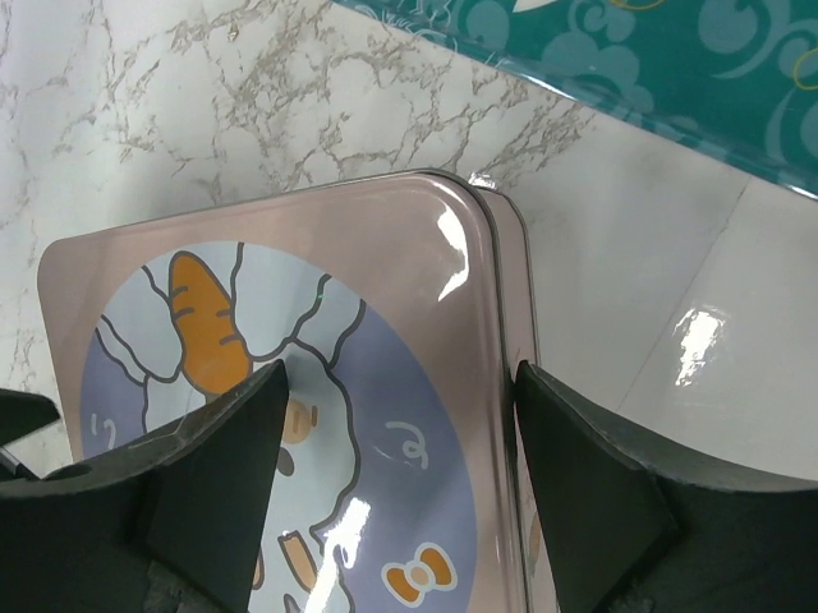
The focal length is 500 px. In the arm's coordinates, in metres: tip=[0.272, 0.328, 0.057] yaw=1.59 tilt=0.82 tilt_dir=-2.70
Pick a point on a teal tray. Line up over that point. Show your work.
Teal tray: pixel (717, 75)
Spot straight below the gripper: (400, 377)
Offset right in the image ≈ 0.082 m
Offset up in the image ≈ 0.086 m
Image right, in the arm's axes = (cos(yaw), sin(yaw)) = (cos(1.59), sin(1.59)) = (-0.019, 1.000)
Image up, in the arm's axes = (-sin(yaw), cos(yaw)) = (-1.000, -0.019)
Move = offset right × image right + offset up × image up = 0.082 × (-0.019, 1.000) + 0.086 × (-1.000, -0.019) = (-0.088, 0.080) m
Goal = tip + move = (0.272, 0.328) + (-0.088, 0.080) = (0.184, 0.408) m
Distance to move = √((-0.088)² + 0.080²) = 0.119 m
Lined up before moving (within 0.02 m)? 0.119 ≥ 0.02, so no
